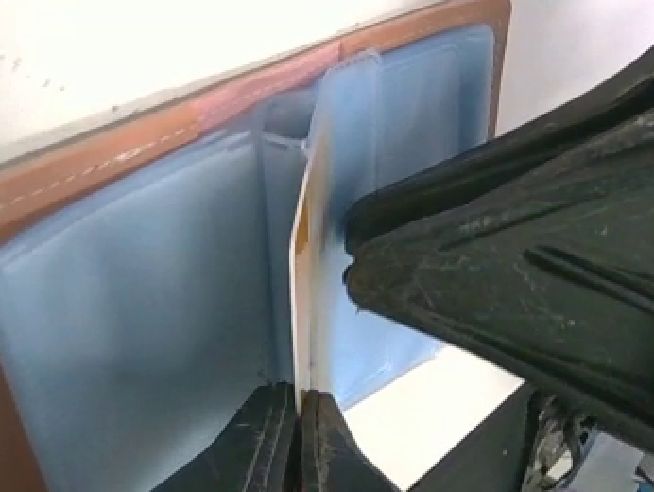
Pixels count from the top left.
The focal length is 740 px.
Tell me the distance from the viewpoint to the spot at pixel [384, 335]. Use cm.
20.4 centimetres from the camera.
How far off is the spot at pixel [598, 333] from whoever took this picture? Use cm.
I'd say 15.0 centimetres.
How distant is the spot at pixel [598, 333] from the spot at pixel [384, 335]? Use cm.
Approximately 6.7 centimetres.
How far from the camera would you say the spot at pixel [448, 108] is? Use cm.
Roughly 19.2 centimetres from the viewpoint.
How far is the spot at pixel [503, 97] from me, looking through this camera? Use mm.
I'd estimate 224 millimetres.
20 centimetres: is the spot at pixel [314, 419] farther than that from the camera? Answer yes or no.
no
